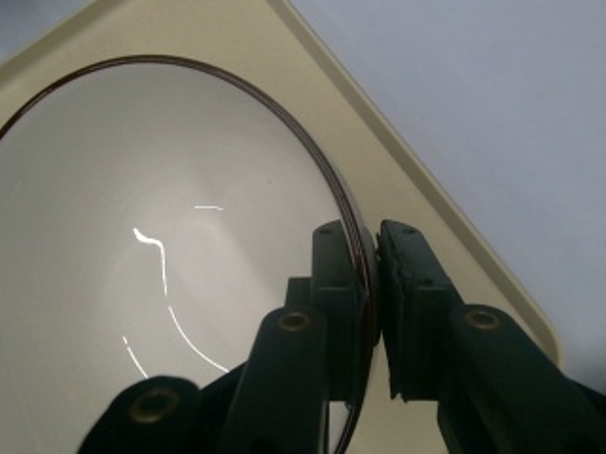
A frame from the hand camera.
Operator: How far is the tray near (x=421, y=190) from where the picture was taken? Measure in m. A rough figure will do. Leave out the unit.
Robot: 0.25
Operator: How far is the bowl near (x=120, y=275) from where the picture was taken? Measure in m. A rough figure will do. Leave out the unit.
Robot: 0.16
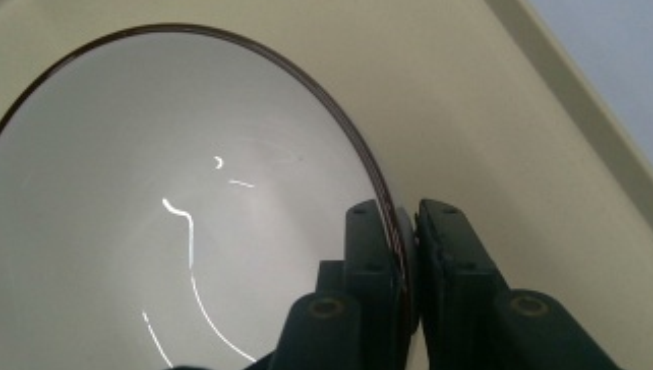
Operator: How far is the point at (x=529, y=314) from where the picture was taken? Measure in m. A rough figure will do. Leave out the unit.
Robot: 0.06
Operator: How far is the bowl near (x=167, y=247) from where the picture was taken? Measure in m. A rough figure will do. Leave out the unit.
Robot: 0.16
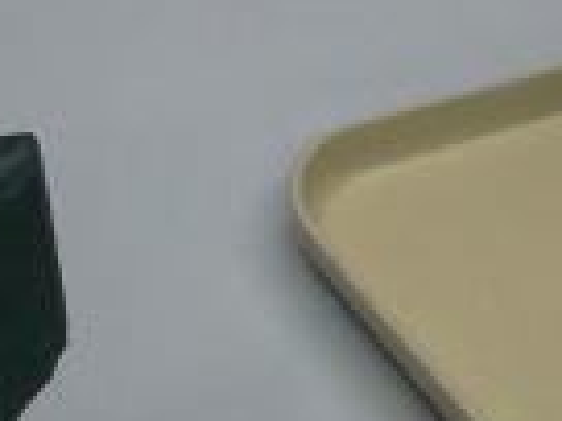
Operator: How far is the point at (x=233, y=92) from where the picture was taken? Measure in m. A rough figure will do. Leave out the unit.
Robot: 0.28
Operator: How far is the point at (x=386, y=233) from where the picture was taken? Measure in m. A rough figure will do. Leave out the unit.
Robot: 0.22
